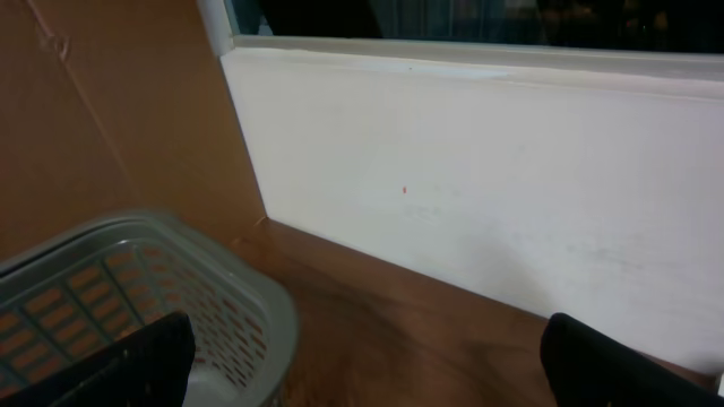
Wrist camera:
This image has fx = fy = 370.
- How far off is point 225,297 from whoever took this picture? Reply in plain English.
- Point 225,297 sits 327 mm from the camera.
- Let me know the depth of point 598,279. Reply in plain English.
- The distance from the camera to point 598,279 is 484 mm.
- Find the distance between point 113,184 and the camera. Reply in plain English.
- The estimated depth of point 113,184 from the camera is 537 mm.
- From where the camera stands, is point 612,370 or point 180,262 closer? Reply in plain English.
- From the camera's viewpoint, the closer of point 612,370 and point 180,262 is point 612,370.
- Which is farther out, point 482,363 or point 598,150? Reply in plain English.
- Of point 482,363 and point 598,150, the one sitting further away is point 482,363.
